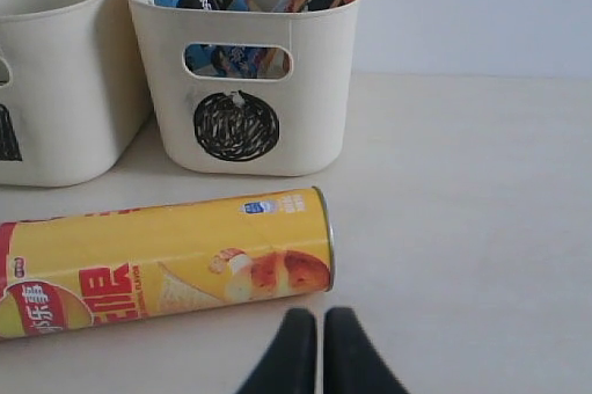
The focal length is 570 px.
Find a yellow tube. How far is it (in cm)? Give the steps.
Pixel: (156, 272)
Endpoints: (137, 208), (148, 318)
Size in the image = √((148 − 137)² + (318 − 208)²) = 111 px
Real size ≈ 6.4 cm
Depth = focal length × real size ÷ size in the image = 570 × 6.4 ÷ 111 = 32.9 cm
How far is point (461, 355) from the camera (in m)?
0.335
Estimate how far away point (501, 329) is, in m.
0.351
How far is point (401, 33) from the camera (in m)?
0.638
